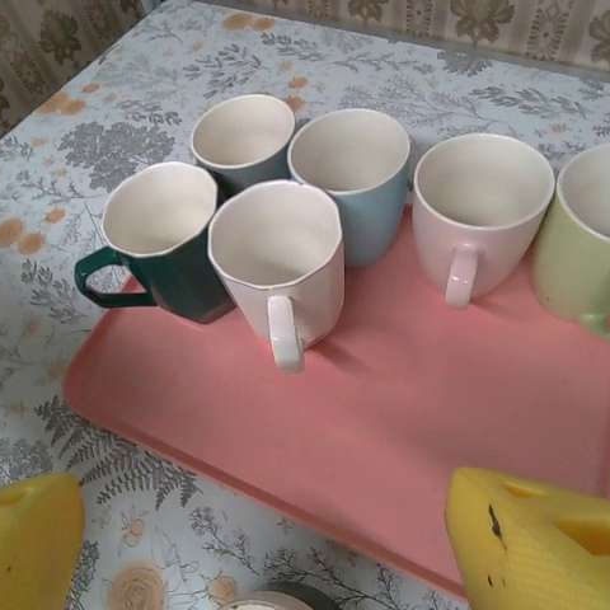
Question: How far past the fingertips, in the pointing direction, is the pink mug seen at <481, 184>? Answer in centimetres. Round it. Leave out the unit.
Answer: 27

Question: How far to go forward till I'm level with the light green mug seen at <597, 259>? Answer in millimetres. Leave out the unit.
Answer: 191

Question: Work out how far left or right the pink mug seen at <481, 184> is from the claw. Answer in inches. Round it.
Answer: right 6

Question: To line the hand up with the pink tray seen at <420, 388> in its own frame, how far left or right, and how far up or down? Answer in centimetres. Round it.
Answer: right 11, down 13

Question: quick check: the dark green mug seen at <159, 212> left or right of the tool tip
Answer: left

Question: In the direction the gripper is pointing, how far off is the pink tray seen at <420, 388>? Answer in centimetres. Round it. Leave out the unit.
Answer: 22

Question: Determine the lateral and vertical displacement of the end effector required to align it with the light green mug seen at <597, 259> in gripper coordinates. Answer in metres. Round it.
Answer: right 0.19, down 0.02

